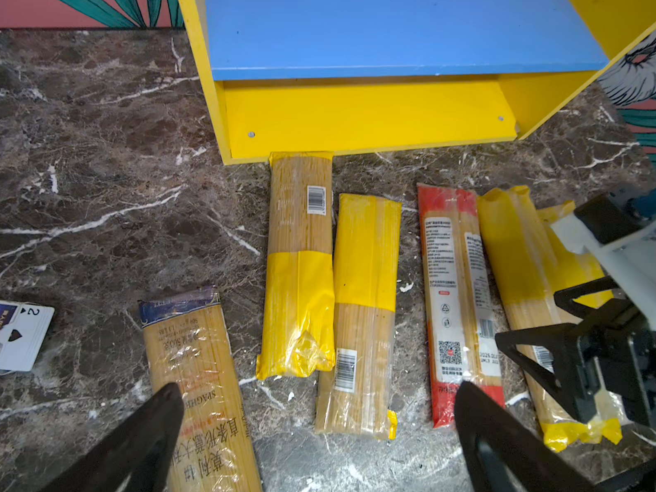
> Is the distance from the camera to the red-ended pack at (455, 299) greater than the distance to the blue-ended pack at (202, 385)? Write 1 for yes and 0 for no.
1
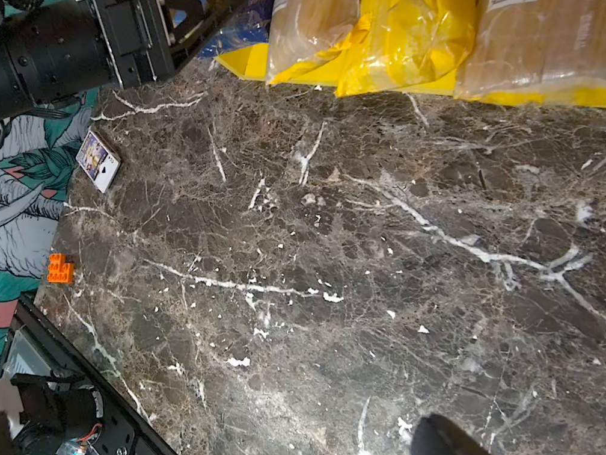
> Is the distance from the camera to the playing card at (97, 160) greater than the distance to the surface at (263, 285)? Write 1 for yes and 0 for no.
1
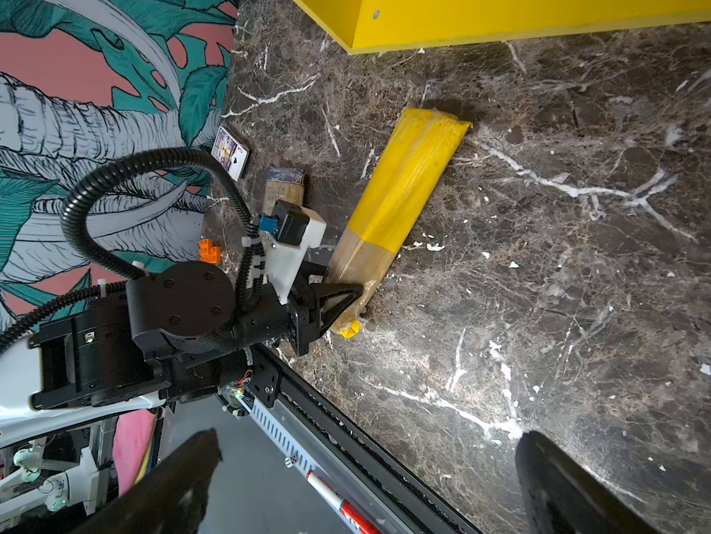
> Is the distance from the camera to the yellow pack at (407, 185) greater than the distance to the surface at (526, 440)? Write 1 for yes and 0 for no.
1
